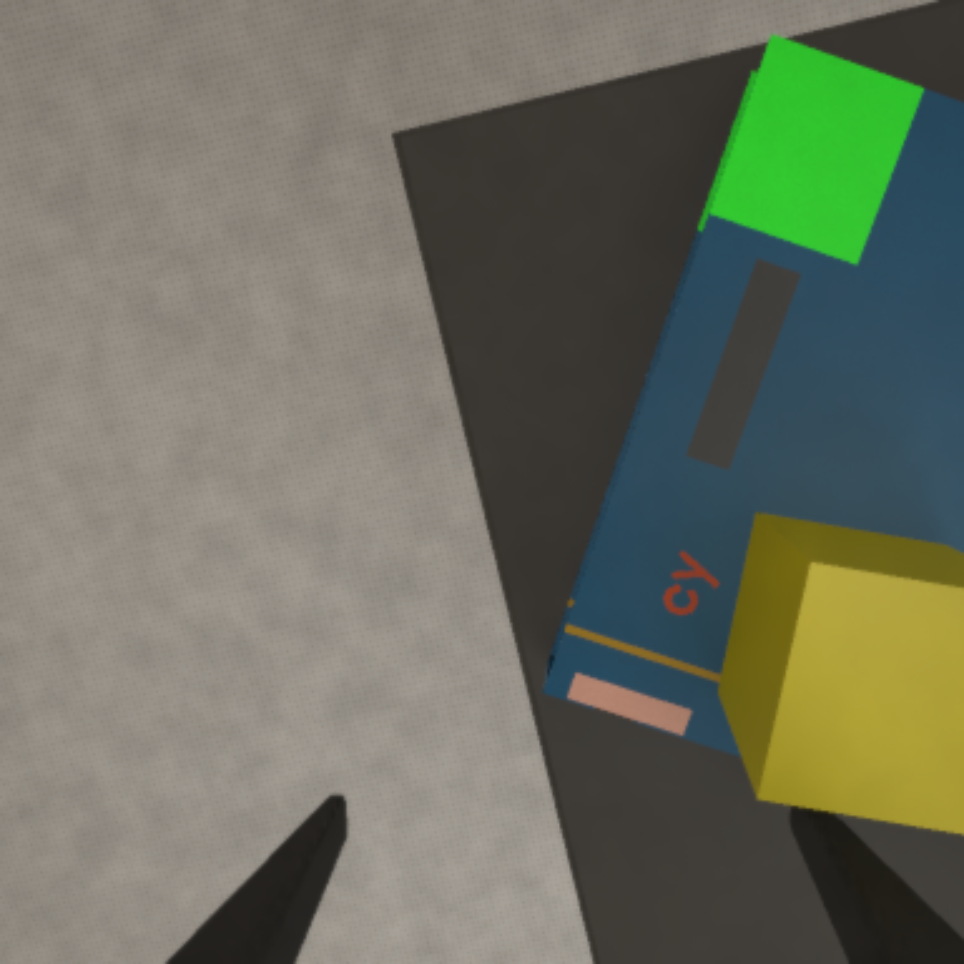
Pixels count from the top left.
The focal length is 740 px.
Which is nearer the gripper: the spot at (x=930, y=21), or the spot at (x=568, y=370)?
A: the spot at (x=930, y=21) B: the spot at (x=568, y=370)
B
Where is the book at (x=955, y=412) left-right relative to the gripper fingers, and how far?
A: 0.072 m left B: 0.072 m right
B
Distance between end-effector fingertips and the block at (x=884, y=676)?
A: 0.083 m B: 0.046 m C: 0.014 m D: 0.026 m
A
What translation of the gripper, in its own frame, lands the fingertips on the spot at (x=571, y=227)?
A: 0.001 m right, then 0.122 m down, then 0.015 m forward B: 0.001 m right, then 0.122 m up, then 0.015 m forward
B
